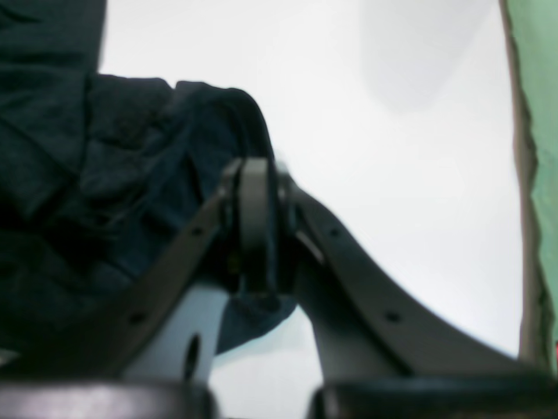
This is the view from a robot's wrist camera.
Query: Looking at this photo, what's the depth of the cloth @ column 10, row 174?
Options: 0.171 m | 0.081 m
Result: 0.171 m
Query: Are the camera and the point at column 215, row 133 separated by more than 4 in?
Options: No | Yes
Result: Yes
